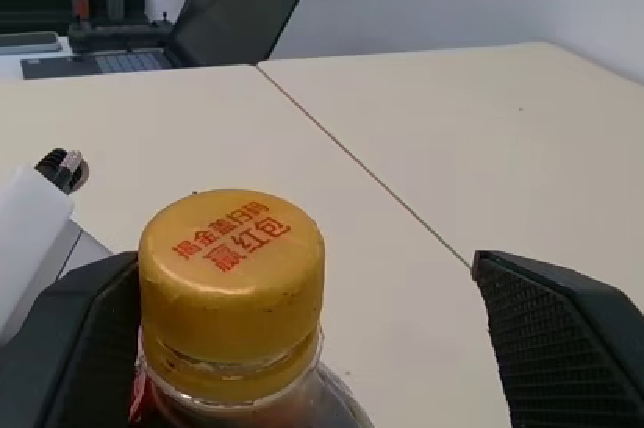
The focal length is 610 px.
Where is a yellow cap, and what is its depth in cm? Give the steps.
Position in the image: (230, 258)
Endpoints: (232, 191), (232, 403)
Size in the image = 403 − 191 = 212 px
True size ≈ 3.3 cm
Distance from the camera = focal length × true size ÷ size in the image = 610 × 3.3 ÷ 212 = 9.5 cm
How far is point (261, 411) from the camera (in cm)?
9.2
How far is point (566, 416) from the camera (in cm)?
7.4
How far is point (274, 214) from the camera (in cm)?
9.6
